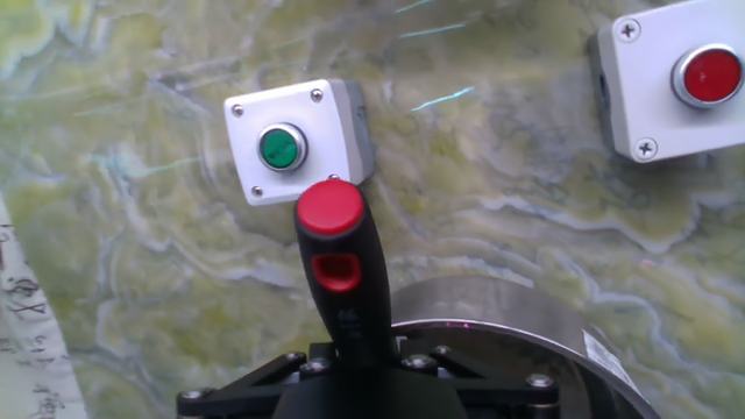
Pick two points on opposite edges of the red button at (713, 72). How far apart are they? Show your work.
Actual span ≈ 2.4 cm
Opposite edges: (713, 49), (713, 101)
Span in pixels = 101 - 49 = 52 px
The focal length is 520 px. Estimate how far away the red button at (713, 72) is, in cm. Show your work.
Distance from the camera = focal length × actual span / span in pixels = 520 × 2.4 / 52 = 24.0 cm
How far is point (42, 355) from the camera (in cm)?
49.7
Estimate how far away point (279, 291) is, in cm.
42.9
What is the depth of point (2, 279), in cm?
47.4
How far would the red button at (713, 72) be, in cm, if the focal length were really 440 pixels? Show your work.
Distance from the camera = focal length × actual span / span in pixels = 440 × 2.4 / 52 = 20.3 cm
